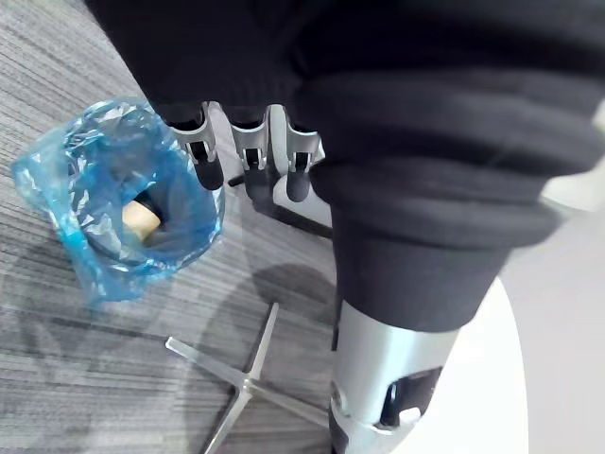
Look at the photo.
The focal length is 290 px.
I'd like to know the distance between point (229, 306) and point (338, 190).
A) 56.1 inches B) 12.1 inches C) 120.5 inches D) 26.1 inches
D)
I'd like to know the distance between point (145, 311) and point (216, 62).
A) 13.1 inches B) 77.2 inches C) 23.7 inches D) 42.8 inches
C)
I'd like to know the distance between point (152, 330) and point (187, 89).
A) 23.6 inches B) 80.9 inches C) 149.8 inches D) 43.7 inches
A)
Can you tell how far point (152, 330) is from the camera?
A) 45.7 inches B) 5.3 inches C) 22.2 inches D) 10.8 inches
C)
